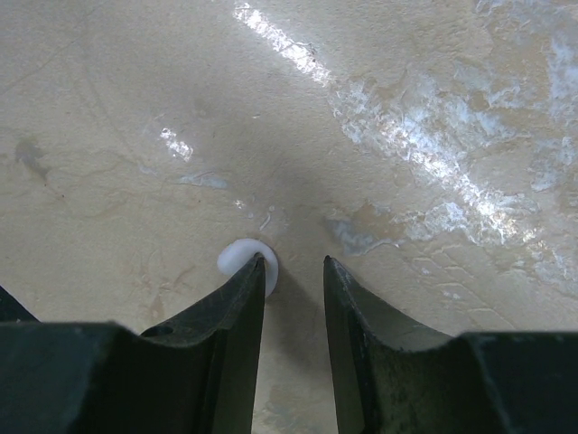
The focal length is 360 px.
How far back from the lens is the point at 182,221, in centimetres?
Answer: About 16.5 centimetres.
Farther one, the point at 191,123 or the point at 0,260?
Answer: The point at 0,260.
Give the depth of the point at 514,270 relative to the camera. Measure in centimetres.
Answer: About 14.2 centimetres.
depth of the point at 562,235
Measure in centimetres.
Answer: About 13.8 centimetres.
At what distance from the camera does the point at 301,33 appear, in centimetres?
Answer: About 14.5 centimetres.
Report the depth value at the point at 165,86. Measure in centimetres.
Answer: About 15.8 centimetres.
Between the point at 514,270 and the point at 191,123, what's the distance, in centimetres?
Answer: About 15.0 centimetres.
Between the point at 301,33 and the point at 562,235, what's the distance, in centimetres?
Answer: About 13.2 centimetres.
